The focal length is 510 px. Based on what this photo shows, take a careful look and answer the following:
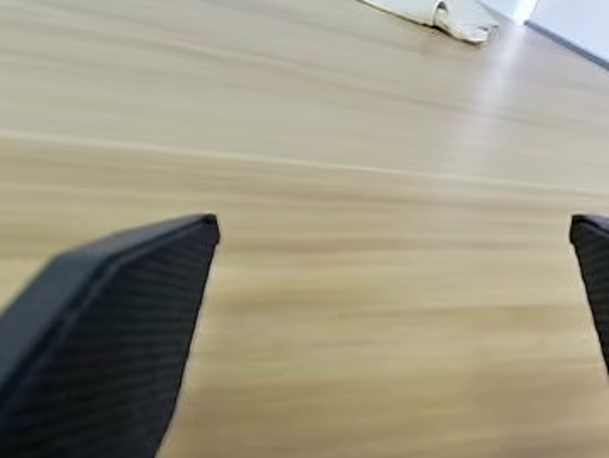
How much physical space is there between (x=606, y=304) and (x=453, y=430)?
0.201 ft

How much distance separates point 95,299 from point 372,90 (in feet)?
0.88

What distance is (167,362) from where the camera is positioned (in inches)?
3.35

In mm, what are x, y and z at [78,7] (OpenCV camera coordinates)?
(-122, -120, 281)

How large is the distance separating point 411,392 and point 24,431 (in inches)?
4.04

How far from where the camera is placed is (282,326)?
14.4cm

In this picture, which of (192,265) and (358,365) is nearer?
(192,265)

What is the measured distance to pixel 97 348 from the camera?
0.217 ft

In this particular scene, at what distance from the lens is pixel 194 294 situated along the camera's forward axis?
94 millimetres

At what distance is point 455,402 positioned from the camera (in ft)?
0.46

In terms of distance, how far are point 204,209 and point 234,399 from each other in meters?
0.07

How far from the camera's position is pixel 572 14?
745mm

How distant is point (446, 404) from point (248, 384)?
53 mm

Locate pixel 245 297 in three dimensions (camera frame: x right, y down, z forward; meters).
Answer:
(-0.016, 0.019, 0.148)

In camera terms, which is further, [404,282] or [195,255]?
[404,282]

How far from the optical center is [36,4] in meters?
0.27

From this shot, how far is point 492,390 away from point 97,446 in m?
0.11

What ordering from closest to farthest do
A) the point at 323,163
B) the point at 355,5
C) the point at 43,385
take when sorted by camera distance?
the point at 43,385 < the point at 323,163 < the point at 355,5

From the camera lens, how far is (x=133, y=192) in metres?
0.17

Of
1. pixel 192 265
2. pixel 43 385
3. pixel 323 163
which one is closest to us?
pixel 43 385

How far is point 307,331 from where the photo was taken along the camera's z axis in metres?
0.14

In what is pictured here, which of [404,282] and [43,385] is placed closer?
[43,385]

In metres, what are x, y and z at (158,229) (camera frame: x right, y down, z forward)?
(-0.023, 0.000, 0.085)
